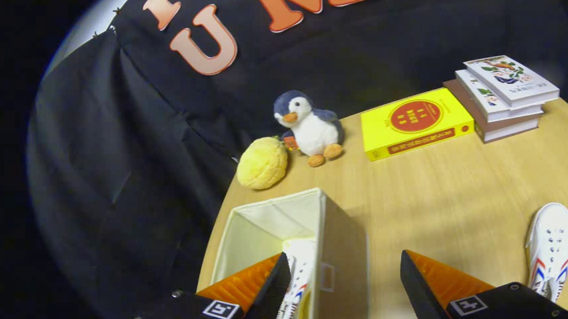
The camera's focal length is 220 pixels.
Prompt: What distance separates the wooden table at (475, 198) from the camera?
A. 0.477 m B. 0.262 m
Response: B. 0.262 m

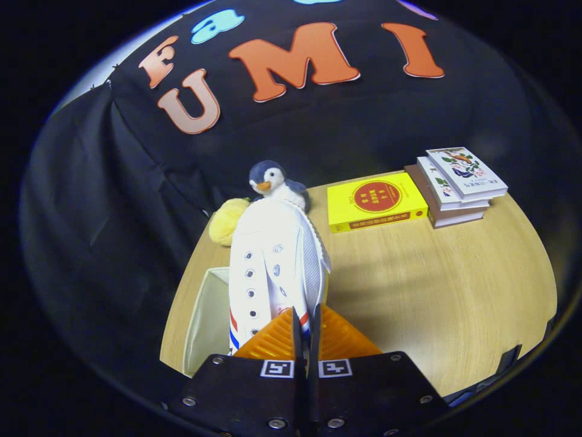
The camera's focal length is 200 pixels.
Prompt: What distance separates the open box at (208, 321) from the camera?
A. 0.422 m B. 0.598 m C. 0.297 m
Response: C. 0.297 m

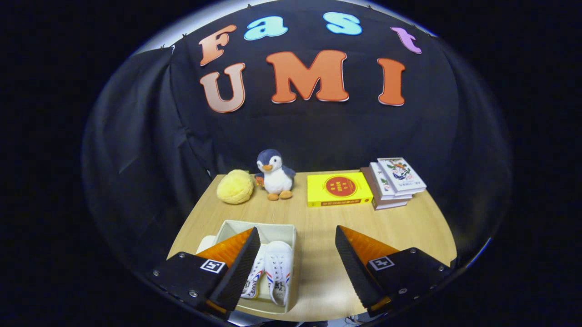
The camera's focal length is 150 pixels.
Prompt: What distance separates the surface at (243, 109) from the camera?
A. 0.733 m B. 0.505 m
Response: A. 0.733 m

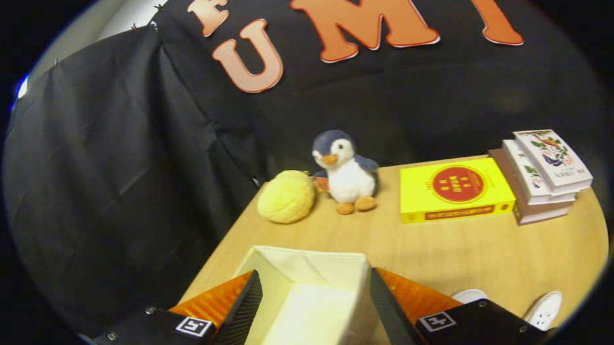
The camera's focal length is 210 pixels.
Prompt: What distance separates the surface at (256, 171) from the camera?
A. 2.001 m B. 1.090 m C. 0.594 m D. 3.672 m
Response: B. 1.090 m

